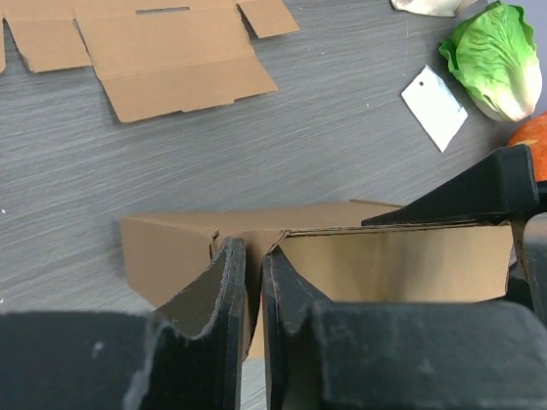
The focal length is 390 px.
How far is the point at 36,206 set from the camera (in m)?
0.321

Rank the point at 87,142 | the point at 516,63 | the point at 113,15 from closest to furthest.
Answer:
1. the point at 87,142
2. the point at 113,15
3. the point at 516,63

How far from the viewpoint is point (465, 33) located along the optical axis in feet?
1.832

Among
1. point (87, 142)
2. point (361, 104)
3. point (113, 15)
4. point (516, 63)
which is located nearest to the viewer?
point (87, 142)

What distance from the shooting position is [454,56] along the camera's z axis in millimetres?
577

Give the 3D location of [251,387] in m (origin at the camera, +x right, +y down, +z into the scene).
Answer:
(-0.022, 0.182, 0.385)

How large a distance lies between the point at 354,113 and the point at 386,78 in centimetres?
8.7

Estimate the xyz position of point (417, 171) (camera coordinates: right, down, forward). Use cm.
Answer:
(20.1, -4.7, 54.2)

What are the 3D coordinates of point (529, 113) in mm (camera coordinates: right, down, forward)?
(392, -141, 591)

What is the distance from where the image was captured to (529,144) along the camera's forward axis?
1.831 feet

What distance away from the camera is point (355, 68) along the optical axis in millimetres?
519

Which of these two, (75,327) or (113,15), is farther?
(113,15)

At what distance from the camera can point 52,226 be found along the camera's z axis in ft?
1.066

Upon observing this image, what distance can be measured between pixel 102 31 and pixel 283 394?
404 millimetres

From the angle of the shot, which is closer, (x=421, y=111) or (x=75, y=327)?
(x=75, y=327)

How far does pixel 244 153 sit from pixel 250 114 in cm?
4.7

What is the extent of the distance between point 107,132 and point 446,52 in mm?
501

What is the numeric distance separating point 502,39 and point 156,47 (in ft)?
1.564

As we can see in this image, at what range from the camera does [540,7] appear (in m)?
0.667

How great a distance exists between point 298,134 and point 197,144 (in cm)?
12.8

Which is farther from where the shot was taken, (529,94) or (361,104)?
(529,94)

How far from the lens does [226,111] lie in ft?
1.377

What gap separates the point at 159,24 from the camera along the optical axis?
397 millimetres
